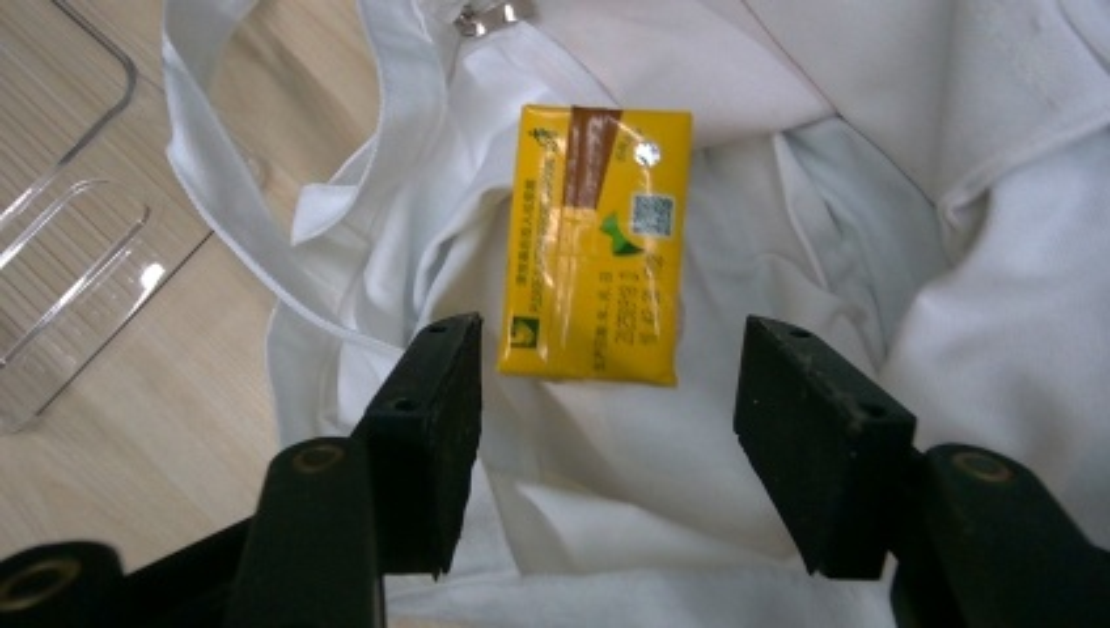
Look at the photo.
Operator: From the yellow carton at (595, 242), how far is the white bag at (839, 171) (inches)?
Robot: 5.7
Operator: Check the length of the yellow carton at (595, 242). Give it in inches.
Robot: 2.4
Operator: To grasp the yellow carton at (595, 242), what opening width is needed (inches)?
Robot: 1.5
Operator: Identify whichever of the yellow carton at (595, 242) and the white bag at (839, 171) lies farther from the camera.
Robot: white bag
